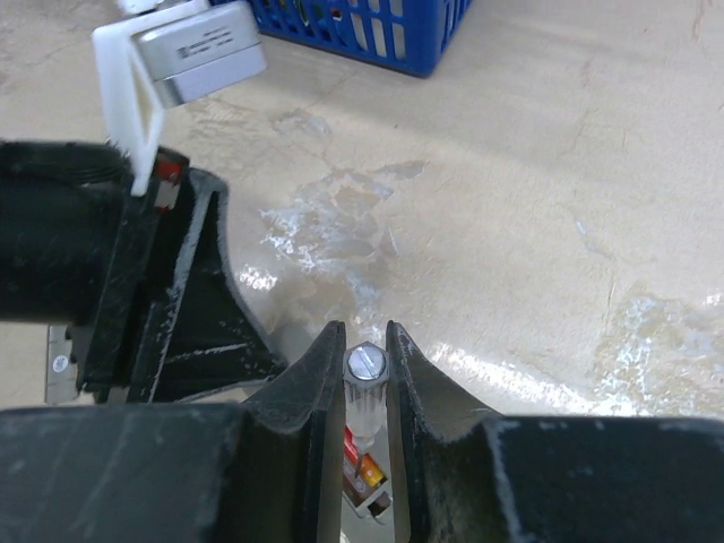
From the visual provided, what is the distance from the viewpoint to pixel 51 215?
0.487 ft

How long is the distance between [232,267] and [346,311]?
3.37 inches

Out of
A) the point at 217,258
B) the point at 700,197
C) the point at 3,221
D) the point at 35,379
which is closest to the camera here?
the point at 3,221

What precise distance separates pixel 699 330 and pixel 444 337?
13.8cm

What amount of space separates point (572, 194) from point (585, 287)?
0.061 meters

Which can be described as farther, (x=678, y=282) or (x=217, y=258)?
(x=678, y=282)

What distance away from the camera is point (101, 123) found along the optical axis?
359 mm

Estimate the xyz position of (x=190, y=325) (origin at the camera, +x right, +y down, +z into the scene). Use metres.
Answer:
(-0.077, 0.020, 0.188)

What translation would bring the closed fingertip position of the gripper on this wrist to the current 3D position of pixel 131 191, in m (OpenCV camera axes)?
(-0.080, -0.047, 0.000)

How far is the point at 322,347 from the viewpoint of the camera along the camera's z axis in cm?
11.6

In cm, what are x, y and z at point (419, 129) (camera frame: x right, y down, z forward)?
(3.3, -10.3, 30.9)

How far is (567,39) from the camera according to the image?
0.313m

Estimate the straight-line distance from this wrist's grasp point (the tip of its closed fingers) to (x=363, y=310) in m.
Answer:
0.124

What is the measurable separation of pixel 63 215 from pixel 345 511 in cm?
19.5

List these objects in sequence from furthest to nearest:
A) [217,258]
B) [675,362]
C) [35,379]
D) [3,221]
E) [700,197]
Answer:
[35,379], [700,197], [675,362], [217,258], [3,221]

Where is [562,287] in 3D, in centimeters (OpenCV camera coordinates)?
(11.2, 0.5, 25.8)

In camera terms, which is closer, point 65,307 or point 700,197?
point 65,307

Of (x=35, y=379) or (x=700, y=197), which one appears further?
(x=35, y=379)

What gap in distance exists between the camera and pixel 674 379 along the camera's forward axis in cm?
23.4

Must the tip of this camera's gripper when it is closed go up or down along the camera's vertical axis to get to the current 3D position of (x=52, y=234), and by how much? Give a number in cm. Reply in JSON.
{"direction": "up", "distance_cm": 3.3}

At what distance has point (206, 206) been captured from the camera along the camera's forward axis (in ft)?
0.537

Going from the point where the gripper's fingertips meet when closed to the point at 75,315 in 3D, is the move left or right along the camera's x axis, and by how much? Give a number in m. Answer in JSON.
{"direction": "left", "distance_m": 0.107}

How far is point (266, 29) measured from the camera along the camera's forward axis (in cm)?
34.8

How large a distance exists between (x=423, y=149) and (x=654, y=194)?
145 mm

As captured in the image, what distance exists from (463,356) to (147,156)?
188 mm

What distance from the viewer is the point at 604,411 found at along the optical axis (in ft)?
0.769

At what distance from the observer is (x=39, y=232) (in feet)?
0.478
